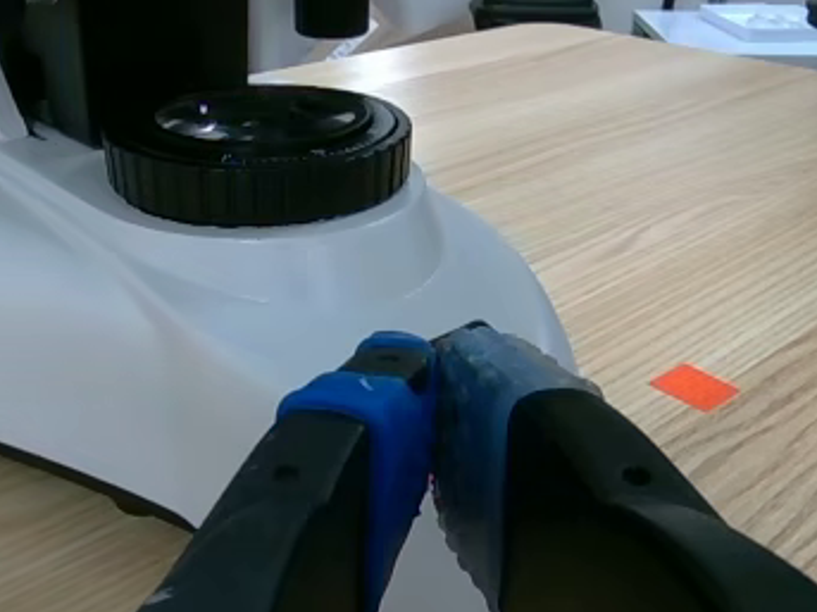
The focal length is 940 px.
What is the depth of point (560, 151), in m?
0.460
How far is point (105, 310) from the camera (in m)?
0.183
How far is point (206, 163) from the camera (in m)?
0.174
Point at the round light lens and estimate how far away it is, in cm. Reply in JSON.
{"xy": [256, 153], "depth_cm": 17.7}
